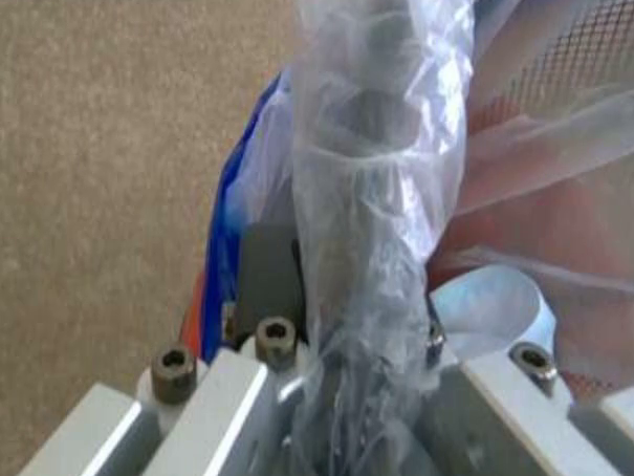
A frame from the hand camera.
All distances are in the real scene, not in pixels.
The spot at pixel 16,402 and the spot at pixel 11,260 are 9 centimetres apart.
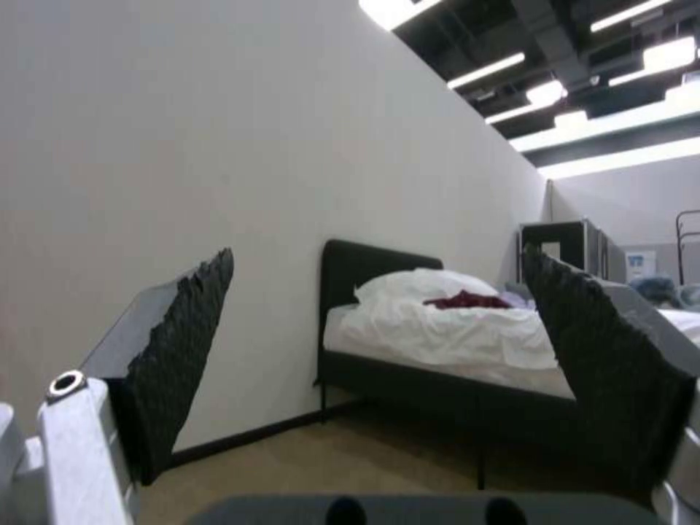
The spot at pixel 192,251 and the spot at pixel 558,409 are 153 centimetres apart.
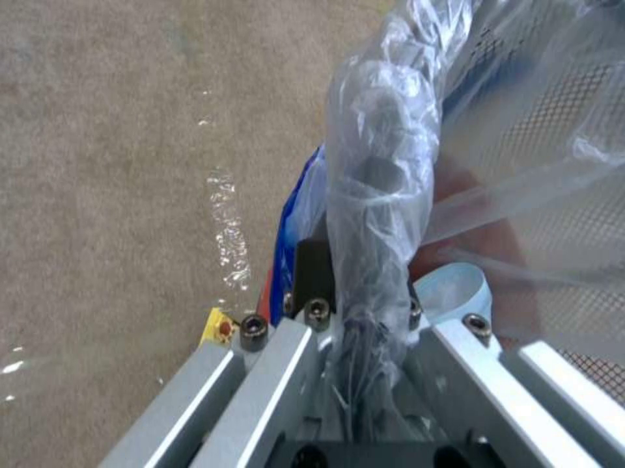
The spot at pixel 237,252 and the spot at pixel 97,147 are 24 centimetres apart.
